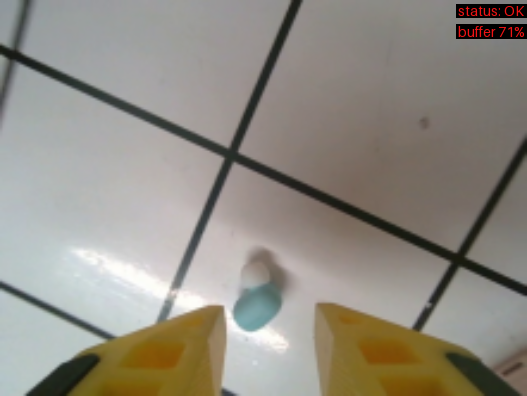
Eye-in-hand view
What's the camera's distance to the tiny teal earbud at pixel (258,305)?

about 12.7cm

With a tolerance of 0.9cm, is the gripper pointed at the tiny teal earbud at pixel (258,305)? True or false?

false

